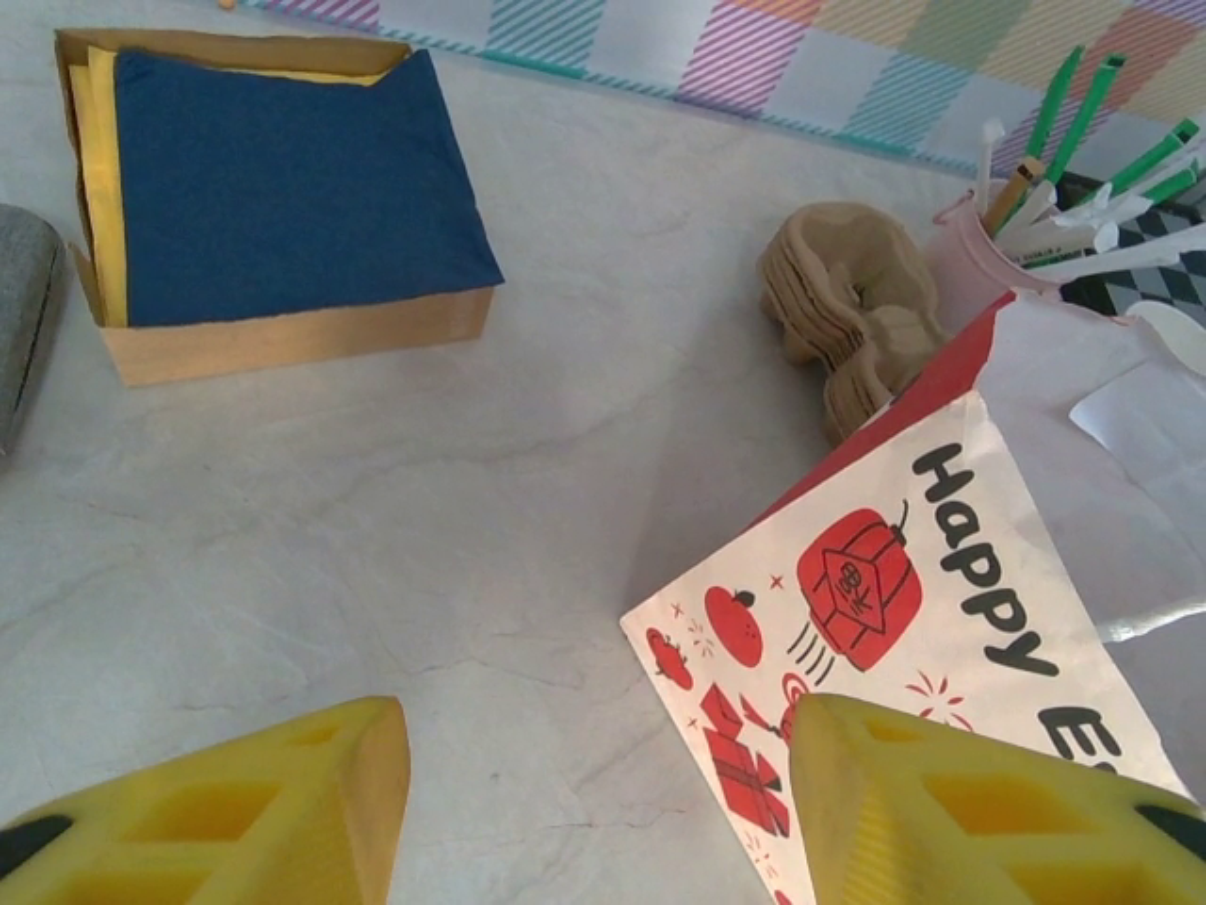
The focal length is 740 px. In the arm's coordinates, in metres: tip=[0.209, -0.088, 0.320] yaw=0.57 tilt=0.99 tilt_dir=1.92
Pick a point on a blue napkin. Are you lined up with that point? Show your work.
Blue napkin: at (283, 197)
Spot straight below the gripper: (393, 827)
Error right in the picture ≈ -0.108 m
Error up in the picture ≈ 0.337 m
Picture right, in the arm's axes = (cos(yaw), sin(yaw)) = (cos(0.57), sin(0.57)) = (0.842, 0.540)
Picture up, in the arm's axes = (-sin(yaw), cos(yaw)) = (-0.540, 0.842)
Move = error right · picture right + error up · picture up = -0.108 · (0.842, 0.540) + 0.337 · (-0.540, 0.842) = (-0.273, 0.225) m
Goal = tip + move = (0.209, -0.088) + (-0.273, 0.225) = (-0.064, 0.137) m
Distance to move = √((-0.273)² + 0.225²) = 0.354 m
Lined up (within 0.02 m)? 0.354 ≥ 0.02, so no
